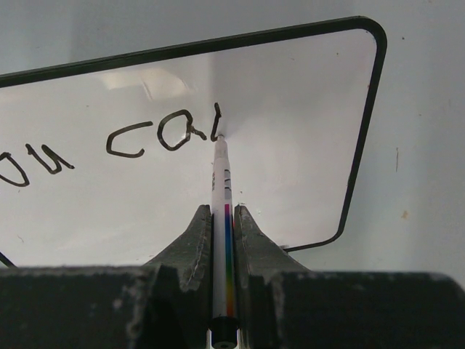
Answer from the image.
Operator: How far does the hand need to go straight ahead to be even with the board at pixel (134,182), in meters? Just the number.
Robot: 0.053
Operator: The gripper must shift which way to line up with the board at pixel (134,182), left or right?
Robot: left
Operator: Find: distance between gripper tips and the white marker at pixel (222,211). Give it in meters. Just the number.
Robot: 0.016
